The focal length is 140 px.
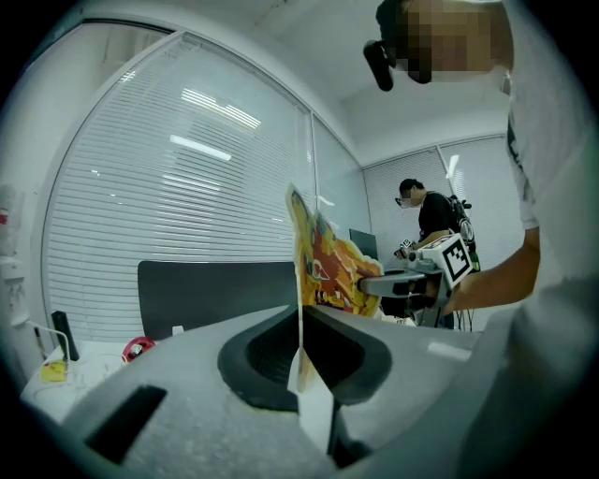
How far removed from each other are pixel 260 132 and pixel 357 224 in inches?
50.03

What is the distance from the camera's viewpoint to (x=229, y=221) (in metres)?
0.523

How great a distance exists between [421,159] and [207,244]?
2449mm

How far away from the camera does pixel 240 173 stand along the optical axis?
0.571 meters

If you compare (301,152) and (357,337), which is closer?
(357,337)

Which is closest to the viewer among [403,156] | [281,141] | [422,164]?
[281,141]

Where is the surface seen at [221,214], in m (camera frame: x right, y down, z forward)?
(-0.298, -0.085, 0.499)

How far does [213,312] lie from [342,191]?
4.461ft

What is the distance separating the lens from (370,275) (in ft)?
0.706

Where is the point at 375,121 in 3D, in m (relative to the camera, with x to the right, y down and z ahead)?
(1.285, -1.945, 1.798)

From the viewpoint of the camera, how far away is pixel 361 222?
162.2 cm

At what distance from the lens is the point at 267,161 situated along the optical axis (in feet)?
2.257

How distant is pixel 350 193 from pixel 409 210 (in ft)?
2.877

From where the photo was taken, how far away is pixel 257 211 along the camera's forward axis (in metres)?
0.622

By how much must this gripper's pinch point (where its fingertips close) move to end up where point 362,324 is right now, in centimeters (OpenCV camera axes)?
(2.8, -0.4, -4.2)

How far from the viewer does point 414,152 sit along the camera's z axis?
1.444 metres

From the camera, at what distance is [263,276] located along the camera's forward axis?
55.6cm

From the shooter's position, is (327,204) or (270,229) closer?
(270,229)

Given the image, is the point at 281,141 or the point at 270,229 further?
the point at 281,141

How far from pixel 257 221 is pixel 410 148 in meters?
2.286

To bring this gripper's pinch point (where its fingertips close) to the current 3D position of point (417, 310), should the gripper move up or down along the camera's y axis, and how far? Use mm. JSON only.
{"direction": "down", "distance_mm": 67}

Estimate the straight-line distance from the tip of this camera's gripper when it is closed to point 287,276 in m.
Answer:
0.560

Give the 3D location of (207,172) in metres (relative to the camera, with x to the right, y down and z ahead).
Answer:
(-0.356, -0.250, 0.464)

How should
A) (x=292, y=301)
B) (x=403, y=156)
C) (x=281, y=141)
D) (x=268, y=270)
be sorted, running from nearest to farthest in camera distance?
(x=268, y=270), (x=292, y=301), (x=281, y=141), (x=403, y=156)

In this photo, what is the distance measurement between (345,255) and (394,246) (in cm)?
186.7

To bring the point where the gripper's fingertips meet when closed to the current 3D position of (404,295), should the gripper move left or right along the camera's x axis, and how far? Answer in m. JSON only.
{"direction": "right", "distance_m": 0.146}

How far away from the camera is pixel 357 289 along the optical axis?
0.685 feet
